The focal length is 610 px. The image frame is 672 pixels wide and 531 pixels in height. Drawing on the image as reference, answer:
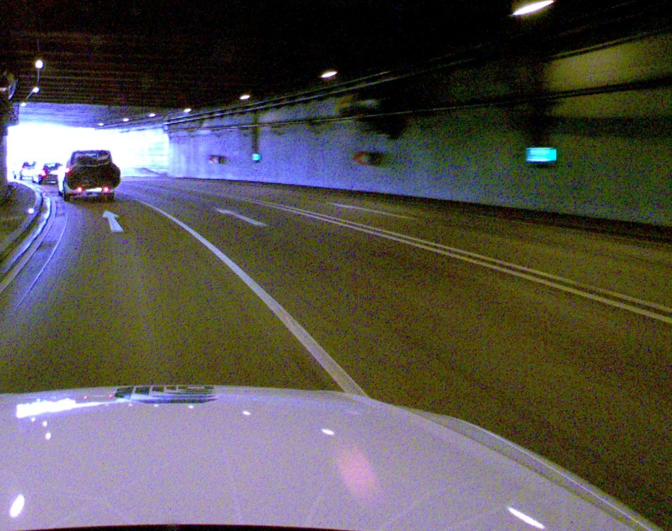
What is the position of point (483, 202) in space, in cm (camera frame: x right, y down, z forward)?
(380, -178, 1844)

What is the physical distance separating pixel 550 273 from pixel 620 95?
7.17 meters

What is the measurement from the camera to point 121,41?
16.5 metres

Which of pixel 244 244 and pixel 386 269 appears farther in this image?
pixel 244 244

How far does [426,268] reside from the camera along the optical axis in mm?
8726

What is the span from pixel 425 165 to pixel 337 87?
22.6 feet

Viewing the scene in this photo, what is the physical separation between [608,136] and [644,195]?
143cm

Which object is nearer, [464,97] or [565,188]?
[565,188]

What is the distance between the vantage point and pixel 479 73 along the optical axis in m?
18.0

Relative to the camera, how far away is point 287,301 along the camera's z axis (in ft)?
21.7

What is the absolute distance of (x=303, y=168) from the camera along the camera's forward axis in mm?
29009

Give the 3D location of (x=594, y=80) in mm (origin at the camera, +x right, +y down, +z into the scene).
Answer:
(5280, -3979, 14638)

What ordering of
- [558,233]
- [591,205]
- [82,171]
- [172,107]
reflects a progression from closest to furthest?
1. [558,233]
2. [591,205]
3. [82,171]
4. [172,107]

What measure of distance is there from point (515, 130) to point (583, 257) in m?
7.83

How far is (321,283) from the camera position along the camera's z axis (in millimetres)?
7640

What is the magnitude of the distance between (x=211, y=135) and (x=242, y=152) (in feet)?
15.5

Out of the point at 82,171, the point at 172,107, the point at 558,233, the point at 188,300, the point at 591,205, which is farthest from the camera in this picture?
the point at 172,107

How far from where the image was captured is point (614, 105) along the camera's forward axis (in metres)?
14.2

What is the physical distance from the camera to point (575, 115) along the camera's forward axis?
15.2 metres

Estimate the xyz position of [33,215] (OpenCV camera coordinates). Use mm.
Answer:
(-7587, -1065, 14226)

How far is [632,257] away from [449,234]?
3.02 meters

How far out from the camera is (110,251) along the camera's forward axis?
9634 millimetres
